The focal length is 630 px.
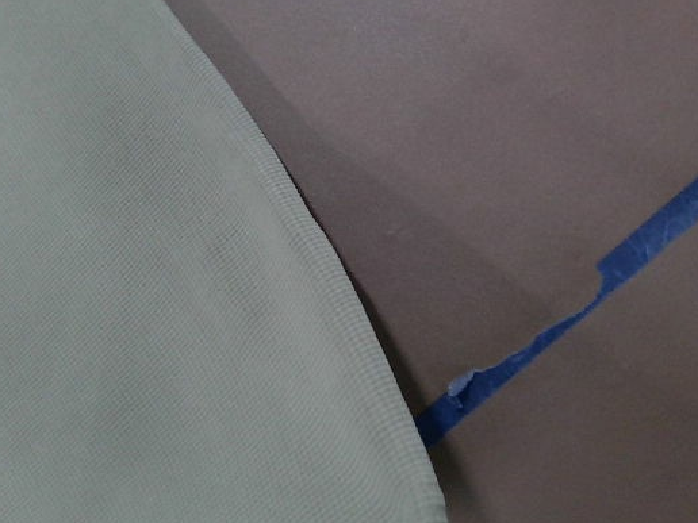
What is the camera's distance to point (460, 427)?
20.5 centimetres

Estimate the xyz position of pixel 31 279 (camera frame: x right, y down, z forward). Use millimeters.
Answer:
(-130, 7, 264)

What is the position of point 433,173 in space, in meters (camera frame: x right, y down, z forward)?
(0.030, -0.031, 0.218)

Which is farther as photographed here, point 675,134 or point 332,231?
point 332,231

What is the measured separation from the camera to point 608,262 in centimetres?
19.5

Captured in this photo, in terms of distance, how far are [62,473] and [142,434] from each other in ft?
0.126

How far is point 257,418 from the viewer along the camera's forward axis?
21.9 centimetres

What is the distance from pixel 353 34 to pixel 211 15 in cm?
6.3

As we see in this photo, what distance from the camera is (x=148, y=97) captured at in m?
0.259

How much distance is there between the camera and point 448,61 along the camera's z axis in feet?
0.722

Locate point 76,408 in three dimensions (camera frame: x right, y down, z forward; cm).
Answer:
(-10.5, 5.7, 24.8)

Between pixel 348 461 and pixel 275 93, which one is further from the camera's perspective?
pixel 275 93

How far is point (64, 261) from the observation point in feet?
0.856

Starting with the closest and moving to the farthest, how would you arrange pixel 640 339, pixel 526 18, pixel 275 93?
pixel 640 339 → pixel 526 18 → pixel 275 93

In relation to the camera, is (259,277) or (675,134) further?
(259,277)

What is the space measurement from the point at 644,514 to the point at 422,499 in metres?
0.074

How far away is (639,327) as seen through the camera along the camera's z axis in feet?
0.625

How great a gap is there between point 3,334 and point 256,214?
0.121 m

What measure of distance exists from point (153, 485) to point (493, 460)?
12.2 cm

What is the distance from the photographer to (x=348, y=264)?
0.224 m

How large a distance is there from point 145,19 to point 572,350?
8.45 inches

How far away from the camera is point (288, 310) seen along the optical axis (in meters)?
0.220

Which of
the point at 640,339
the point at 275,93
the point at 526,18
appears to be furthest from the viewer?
the point at 275,93
